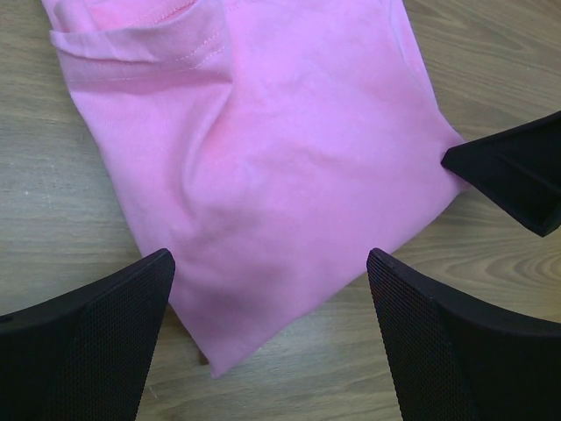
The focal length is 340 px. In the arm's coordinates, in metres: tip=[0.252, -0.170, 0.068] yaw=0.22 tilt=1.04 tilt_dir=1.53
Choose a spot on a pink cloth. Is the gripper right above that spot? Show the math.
Pink cloth: at (273, 136)
Where the gripper would land: (246, 257)
Gap right in the picture ≈ 0.015 m
Gap up in the picture ≈ 0.067 m
Picture right, in the arm's axes = (cos(yaw), sin(yaw)) = (cos(0.22), sin(0.22)) = (0.976, 0.218)
Picture up, in the arm's axes = (-sin(yaw), cos(yaw)) = (-0.218, 0.976)
Move = gap right * picture right + gap up * picture up = 0.015 * (0.976, 0.218) + 0.067 * (-0.218, 0.976) = (0.000, 0.069) m
Target = tip + move = (0.252, -0.170) + (0.000, 0.069) = (0.252, -0.101) m
Length of the move = sqrt(0.000^2 + 0.069^2) = 0.069 m
Lined up (within 0.02 m)? 0.069 >= 0.02, so no
